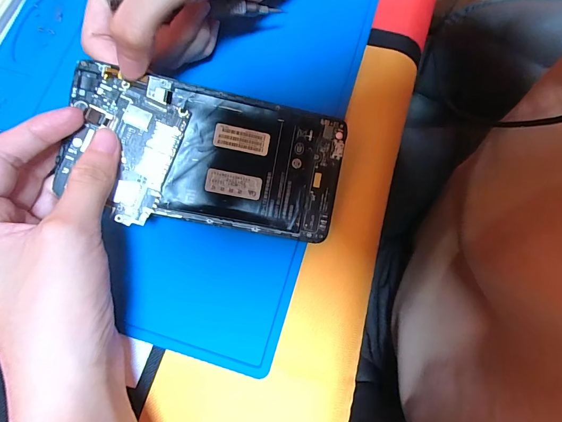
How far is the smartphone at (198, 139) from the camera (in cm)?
18.7
